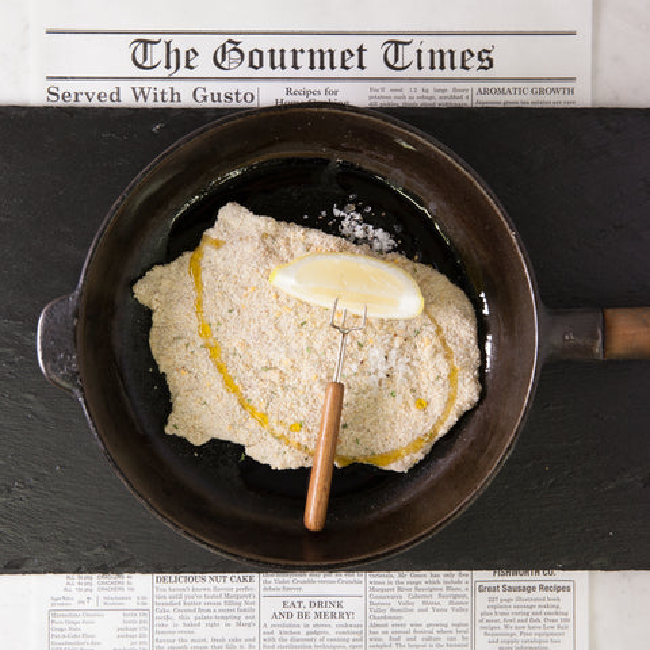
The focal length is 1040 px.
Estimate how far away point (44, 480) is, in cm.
61.9
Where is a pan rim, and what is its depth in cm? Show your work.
Position in the image: (507, 229)
Opposite edges: (275, 107), (377, 558)
Apparent span = √((377 − 275)² + (558 − 107)²) = 462 px
Physical span ≈ 25.6 cm
Distance = focal length × physical span ÷ apparent span = 1040 × 25.6 ÷ 462 = 57.6 cm
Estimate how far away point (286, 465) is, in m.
0.611
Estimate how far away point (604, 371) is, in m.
0.621
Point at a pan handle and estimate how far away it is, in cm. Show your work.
Position in the image: (58, 343)
Opposite edges: (57, 298), (61, 387)
Apparent span = √((61 − 57)² + (387 − 298)²) = 89 px
Physical span ≈ 4.8 cm
Distance = focal length × physical span ÷ apparent span = 1040 × 4.8 ÷ 89 = 56.1 cm
